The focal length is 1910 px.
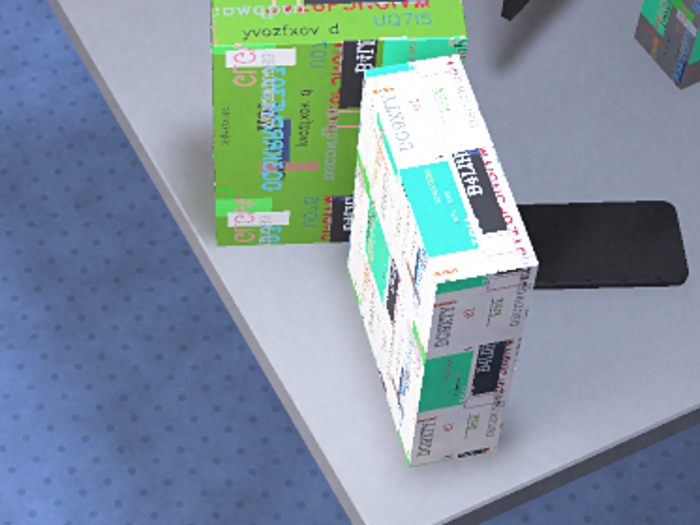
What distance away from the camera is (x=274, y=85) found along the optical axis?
46.57 inches

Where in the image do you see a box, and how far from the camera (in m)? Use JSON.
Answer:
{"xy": [438, 259], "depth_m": 1.066}

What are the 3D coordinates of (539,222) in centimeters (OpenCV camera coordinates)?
(13.1, -2.8, 134.0)

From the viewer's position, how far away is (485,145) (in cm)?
111.2

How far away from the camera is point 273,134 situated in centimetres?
122.4

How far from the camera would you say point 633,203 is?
1.35 meters

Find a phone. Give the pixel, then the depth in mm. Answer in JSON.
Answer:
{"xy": [605, 244], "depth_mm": 1332}

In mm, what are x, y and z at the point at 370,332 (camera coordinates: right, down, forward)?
(13, 47, 1278)

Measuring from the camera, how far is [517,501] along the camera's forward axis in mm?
1249

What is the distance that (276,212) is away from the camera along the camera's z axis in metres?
1.30

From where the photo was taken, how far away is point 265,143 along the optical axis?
1.23 metres

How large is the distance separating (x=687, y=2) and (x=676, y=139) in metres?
0.10

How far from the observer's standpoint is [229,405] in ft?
6.45
